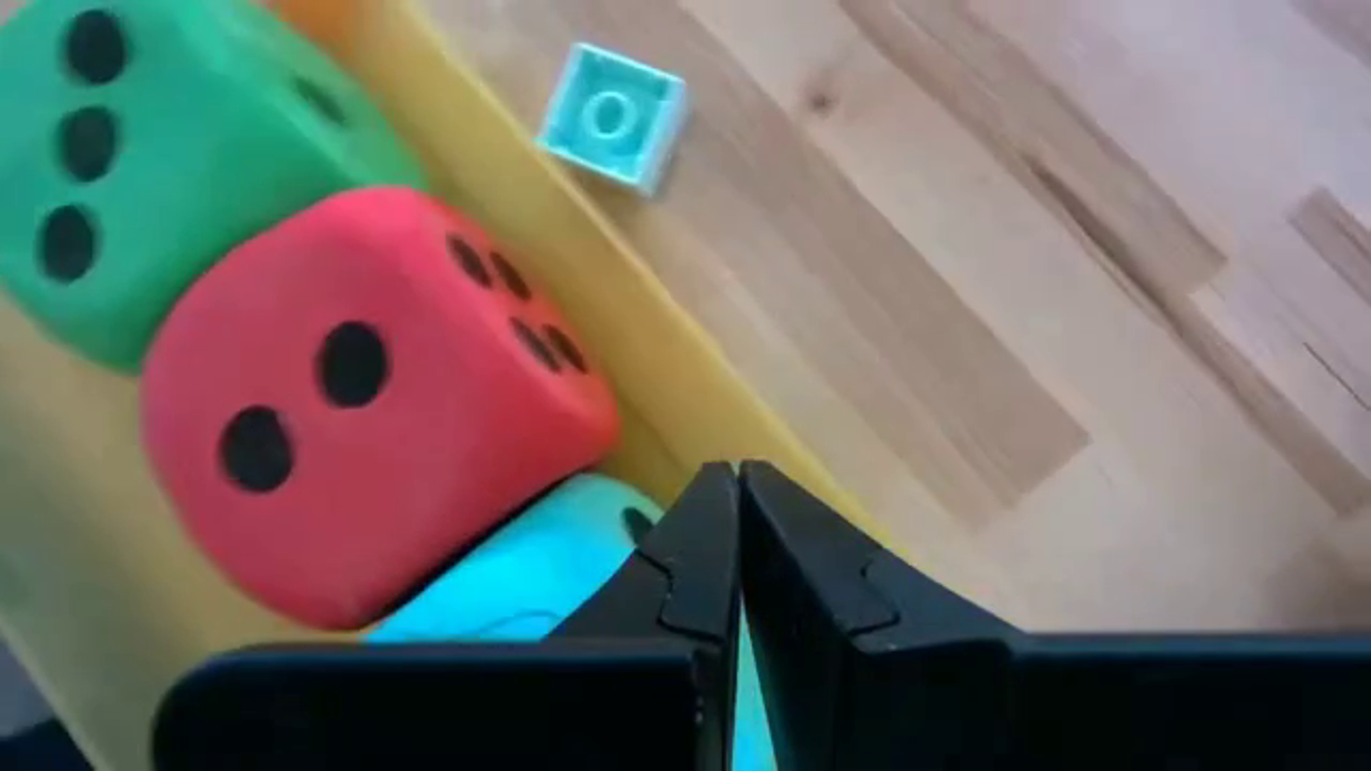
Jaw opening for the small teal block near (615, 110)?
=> Maybe 1.4 in.
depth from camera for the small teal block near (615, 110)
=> I'd say 7.8 in.
